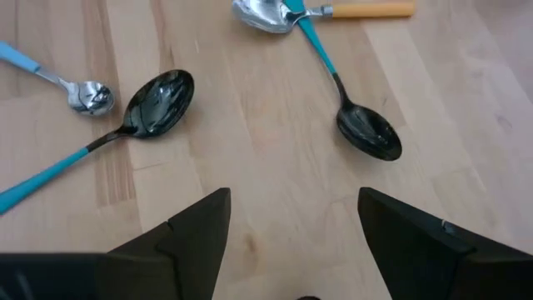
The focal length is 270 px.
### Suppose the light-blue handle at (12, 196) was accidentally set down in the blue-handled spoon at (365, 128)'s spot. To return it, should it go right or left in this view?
Left.

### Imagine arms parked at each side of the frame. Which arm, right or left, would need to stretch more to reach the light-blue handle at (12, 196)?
Right.

